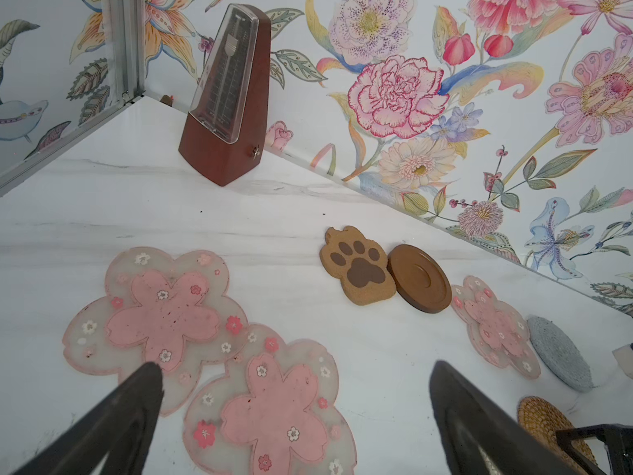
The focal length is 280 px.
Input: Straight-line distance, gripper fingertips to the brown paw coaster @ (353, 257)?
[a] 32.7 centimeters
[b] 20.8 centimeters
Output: a
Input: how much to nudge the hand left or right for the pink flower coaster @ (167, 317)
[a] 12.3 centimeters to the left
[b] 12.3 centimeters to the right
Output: a
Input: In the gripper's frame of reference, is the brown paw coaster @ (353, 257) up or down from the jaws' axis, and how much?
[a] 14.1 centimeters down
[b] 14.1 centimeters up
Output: a
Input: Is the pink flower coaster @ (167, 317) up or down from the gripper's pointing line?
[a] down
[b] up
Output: a
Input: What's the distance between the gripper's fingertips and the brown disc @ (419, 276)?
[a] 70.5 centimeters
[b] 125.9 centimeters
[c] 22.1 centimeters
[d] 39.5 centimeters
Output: d
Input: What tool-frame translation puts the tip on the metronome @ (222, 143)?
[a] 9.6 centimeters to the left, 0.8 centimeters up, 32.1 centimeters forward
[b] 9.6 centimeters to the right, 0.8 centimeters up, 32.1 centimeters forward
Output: a
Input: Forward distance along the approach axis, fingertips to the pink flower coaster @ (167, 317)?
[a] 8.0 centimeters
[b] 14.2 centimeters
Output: b
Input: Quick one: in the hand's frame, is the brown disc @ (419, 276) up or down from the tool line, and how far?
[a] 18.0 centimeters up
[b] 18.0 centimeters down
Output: b
